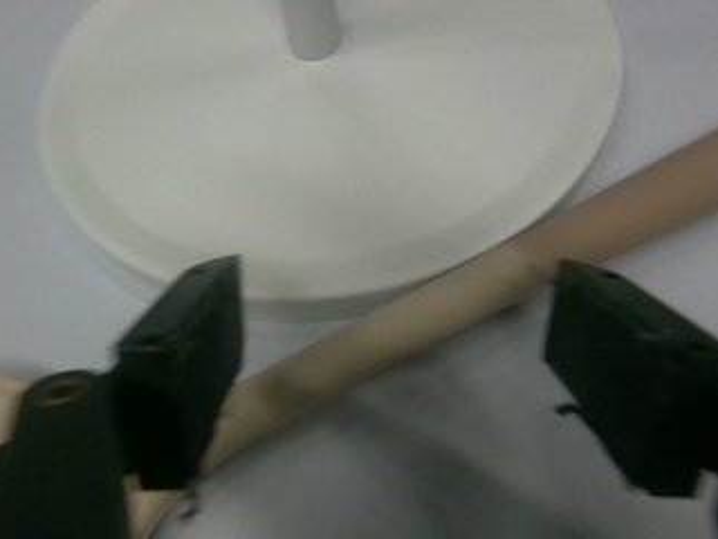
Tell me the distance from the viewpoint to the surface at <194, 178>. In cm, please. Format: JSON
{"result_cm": 15.5}
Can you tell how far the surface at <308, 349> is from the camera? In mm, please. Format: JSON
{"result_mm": 123}
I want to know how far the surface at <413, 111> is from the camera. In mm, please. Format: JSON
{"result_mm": 161}
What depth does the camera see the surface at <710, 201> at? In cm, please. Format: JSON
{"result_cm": 13.7}
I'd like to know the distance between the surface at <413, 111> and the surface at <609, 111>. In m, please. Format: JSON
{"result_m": 0.060}
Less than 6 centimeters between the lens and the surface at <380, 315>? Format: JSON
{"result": false}
